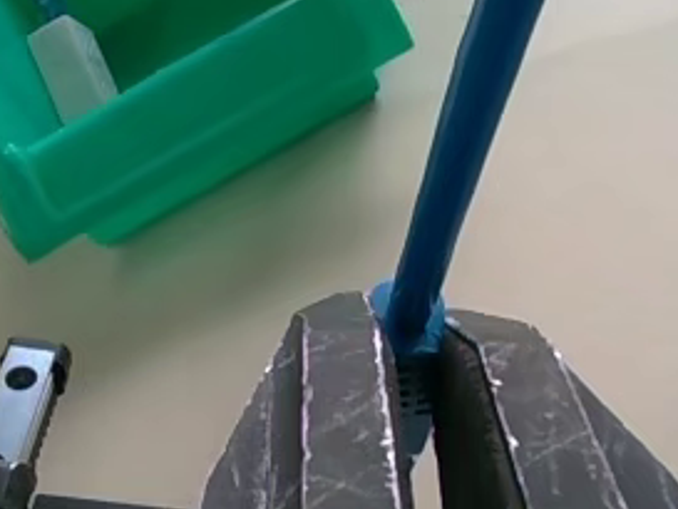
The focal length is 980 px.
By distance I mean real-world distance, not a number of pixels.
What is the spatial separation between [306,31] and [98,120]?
2.64 inches

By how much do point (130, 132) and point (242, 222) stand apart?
43mm

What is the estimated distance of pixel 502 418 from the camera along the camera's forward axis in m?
0.076

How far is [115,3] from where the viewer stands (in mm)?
427

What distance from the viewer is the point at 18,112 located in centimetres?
33.3

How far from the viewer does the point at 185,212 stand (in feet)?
1.050

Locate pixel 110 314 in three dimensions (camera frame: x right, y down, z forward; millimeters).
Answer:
(-69, 18, 298)

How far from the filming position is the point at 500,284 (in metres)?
0.230

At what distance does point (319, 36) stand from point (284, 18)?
12mm

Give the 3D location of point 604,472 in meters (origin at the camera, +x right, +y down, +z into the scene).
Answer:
(0.019, 0.016, 0.071)

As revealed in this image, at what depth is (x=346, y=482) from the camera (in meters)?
0.067

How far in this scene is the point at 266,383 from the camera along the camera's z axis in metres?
0.081

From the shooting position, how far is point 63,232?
0.305 m

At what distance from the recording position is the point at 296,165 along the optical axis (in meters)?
0.312

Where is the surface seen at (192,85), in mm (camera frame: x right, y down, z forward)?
(-43, -49, 293)

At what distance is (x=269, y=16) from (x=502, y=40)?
0.732ft
